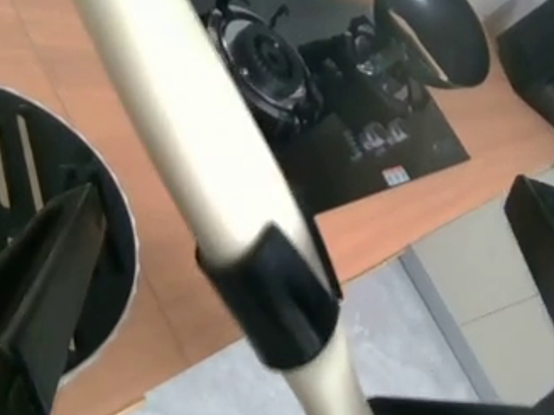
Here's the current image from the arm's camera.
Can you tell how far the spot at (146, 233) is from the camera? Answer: 49.2 centimetres
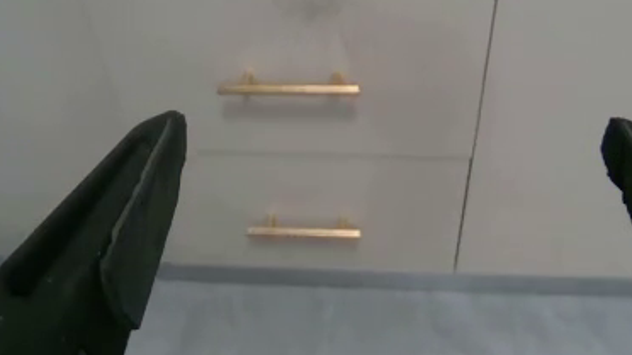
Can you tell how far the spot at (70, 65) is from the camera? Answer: 58.6 centimetres
